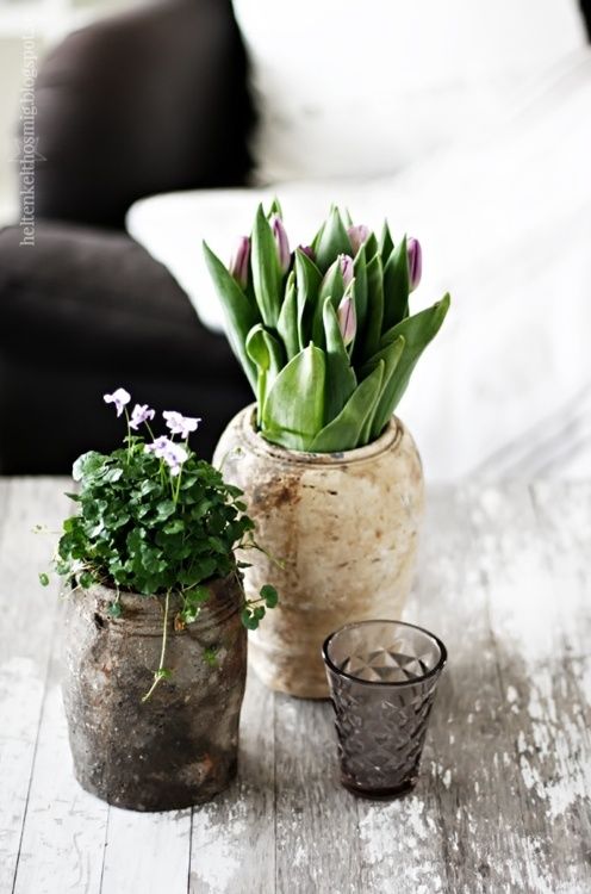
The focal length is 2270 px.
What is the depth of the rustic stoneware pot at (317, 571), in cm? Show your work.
Edge pixels: (248, 407), (323, 699)
Real size ≈ 21.1 cm
Apparent size = √((323 − 248)² + (699 − 407)²) = 301 px
Distance = focal length × real size / apparent size = 2270 × 21.1 / 301 = 159.1 cm
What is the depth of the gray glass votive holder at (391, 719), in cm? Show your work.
Edge pixels: (384, 619), (384, 797)
Real size ≈ 12.1 cm
Apparent size = 797 − 619 = 178 px
Distance = focal length × real size / apparent size = 2270 × 12.1 / 178 = 154.3 cm
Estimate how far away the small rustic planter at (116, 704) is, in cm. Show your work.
Edge pixels: (154, 597), (154, 811)
Real size ≈ 14.3 cm
Apparent size = 811 − 597 = 214 px
Distance = focal length × real size / apparent size = 2270 × 14.3 / 214 = 151.7 cm
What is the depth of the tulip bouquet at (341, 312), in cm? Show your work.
Edge pixels: (333, 209), (332, 454)
Real size ≈ 17.0 cm
Apparent size = √((333 − 332)² + (454 − 209)²) = 245 px
Distance = focal length × real size / apparent size = 2270 × 17.0 / 245 = 157.5 cm
